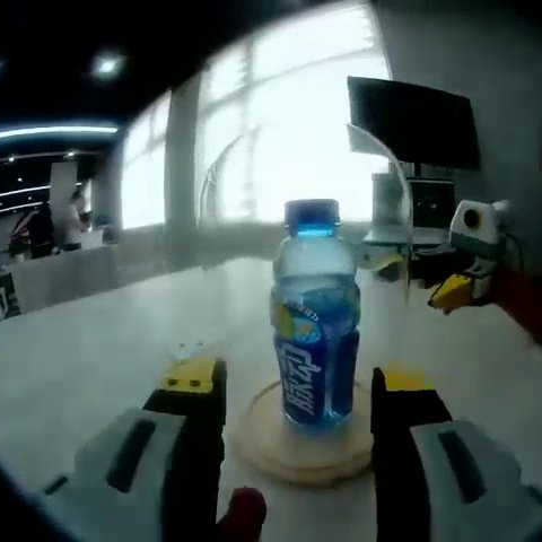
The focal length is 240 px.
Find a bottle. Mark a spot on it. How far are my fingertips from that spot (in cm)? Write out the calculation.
Where the fingertips would meet: at (299, 354), depth: about 12.4 cm
Bottle: at (317, 322), depth: about 15.6 cm
Forward = object depth - fingertip depth = 15.6 - 12.4 = 3.2 cm
Right of the fingertips: about 1.2 cm
Down from the fingertips: about -1.1 cm
Total distance = sqrt(forward^2 + right^2 + down^2) = sqrt(3.2^2 + 1.2^2 + (-1.1)^2) = 3.6 cm
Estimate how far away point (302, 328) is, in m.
0.16
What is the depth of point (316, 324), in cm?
15.6
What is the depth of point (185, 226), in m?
2.15
